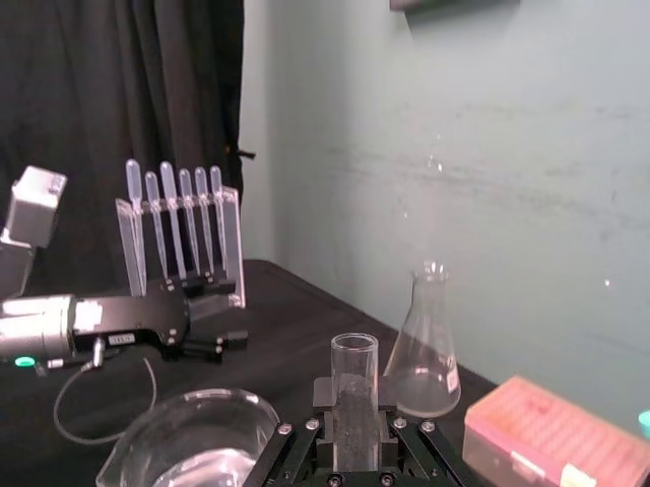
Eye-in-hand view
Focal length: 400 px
Let me check the distance from pixel column 339, row 314 to the tube seen at column 355, row 361.
(A) 48 centimeters (B) 33 centimeters

(A)

Let me check the distance from pixel column 305, row 241 to pixel column 548, row 341.
(A) 74 centimeters (B) 46 centimeters (C) 17 centimeters (D) 28 centimeters

(A)

Let me check the distance from pixel column 91, row 466 to pixel column 118, row 456.
(A) 17 centimeters (B) 8 centimeters (C) 4 centimeters

(A)

Let me check the distance from pixel column 239, row 234 to pixel column 80, row 103.
(A) 46 centimeters (B) 69 centimeters

(B)

From this vantage point, how far off is the tube seen at column 355, row 361?
(A) 26 centimeters (B) 15 centimeters

(B)

Report the depth value at pixel column 339, row 314.
(A) 63 centimeters (B) 127 centimeters (C) 31 centimeters (D) 15 centimeters

(A)

i need the depth for pixel column 91, row 466
(A) 57 centimeters (B) 21 centimeters (C) 35 centimeters

(C)

